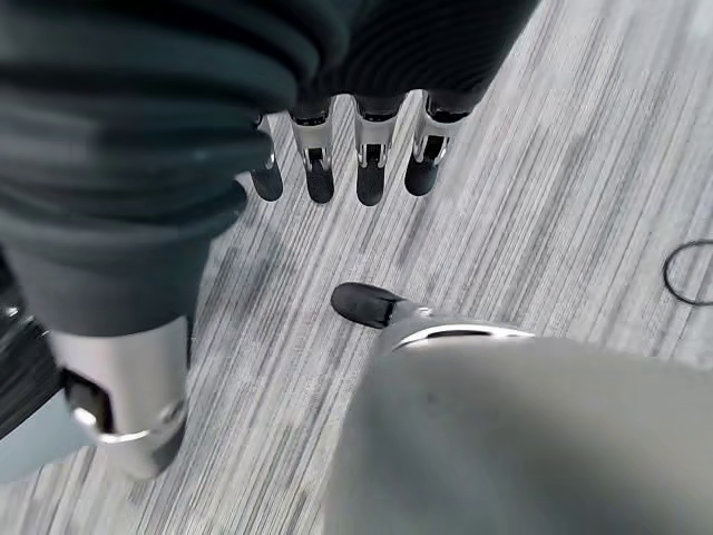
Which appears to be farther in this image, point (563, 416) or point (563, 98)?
point (563, 98)

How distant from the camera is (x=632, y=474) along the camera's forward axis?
86 mm

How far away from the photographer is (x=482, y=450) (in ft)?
0.332

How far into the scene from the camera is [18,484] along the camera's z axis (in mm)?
629

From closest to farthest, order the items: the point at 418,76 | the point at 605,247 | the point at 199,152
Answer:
1. the point at 199,152
2. the point at 418,76
3. the point at 605,247

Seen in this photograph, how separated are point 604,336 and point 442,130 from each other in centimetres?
53.4

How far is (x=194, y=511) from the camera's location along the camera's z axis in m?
0.580

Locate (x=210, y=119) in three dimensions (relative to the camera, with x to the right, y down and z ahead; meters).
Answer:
(-0.019, -0.024, 0.052)

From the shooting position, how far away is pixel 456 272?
546 millimetres

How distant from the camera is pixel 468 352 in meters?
0.158

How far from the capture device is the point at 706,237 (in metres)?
0.497

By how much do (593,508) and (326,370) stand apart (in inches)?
19.45

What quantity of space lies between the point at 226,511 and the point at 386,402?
0.568 m

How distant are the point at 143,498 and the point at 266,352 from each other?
13.06 inches

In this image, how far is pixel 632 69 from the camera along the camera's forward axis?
0.511 m

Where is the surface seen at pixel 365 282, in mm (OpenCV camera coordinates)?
(42, -3, 561)

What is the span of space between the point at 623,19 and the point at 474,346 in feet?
2.156

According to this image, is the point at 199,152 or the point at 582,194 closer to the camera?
the point at 199,152

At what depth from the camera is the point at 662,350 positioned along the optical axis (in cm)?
50.8

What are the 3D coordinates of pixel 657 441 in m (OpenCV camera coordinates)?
(0.091, 0.045, 0.099)

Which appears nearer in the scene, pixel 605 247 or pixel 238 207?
pixel 238 207

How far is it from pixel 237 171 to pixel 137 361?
0.129 feet

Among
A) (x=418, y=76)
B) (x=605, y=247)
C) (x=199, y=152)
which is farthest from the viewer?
(x=605, y=247)
